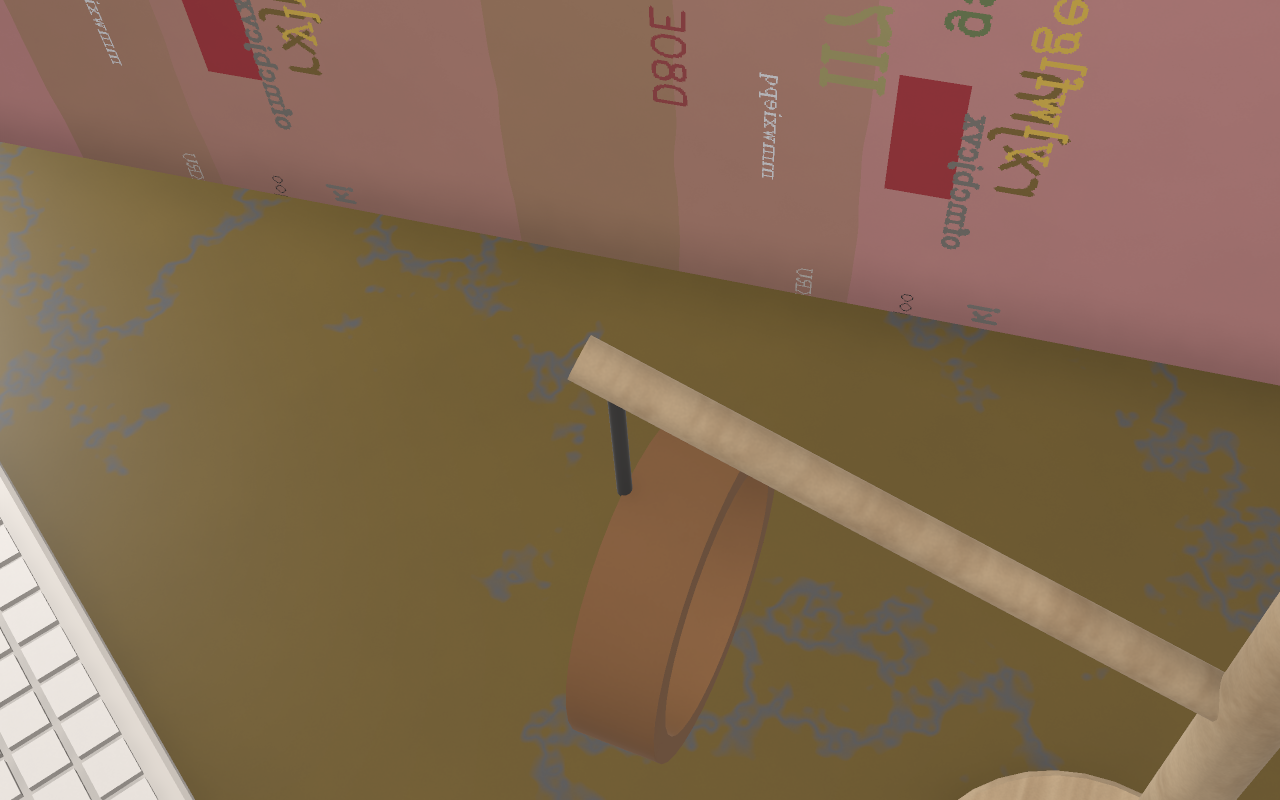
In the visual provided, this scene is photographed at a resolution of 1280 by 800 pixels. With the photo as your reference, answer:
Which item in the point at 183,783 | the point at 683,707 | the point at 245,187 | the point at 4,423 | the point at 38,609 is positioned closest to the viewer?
the point at 683,707

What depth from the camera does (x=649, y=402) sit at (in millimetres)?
303

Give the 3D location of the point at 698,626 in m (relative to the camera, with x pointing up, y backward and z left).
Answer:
(-0.066, -0.413, -0.017)

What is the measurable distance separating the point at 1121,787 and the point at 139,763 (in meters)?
0.348

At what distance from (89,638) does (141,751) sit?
0.055 meters

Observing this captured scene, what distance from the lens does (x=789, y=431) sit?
23.52 inches

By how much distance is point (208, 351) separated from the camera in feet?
2.089

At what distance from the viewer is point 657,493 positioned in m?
0.344

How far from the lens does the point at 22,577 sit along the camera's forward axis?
55.2cm

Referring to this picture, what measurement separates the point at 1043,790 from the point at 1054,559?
4.03 inches

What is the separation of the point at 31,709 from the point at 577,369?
1.066ft

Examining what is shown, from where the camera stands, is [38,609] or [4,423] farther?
[4,423]

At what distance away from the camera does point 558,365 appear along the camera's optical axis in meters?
0.623

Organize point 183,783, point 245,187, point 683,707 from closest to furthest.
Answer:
1. point 683,707
2. point 183,783
3. point 245,187

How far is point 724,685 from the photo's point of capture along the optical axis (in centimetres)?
53.1

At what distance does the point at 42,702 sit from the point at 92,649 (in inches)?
1.00

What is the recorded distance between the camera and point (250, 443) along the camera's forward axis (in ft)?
1.988

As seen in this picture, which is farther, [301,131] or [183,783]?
[301,131]

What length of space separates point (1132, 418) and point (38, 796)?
17.76 inches

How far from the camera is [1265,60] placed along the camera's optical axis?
0.477m

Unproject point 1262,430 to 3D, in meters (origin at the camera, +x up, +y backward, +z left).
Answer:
(-0.013, -0.587, -0.259)

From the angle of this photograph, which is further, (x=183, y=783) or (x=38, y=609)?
(x=38, y=609)

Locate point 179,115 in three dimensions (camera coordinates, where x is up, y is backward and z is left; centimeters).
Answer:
(13.4, -66.6, 21.8)
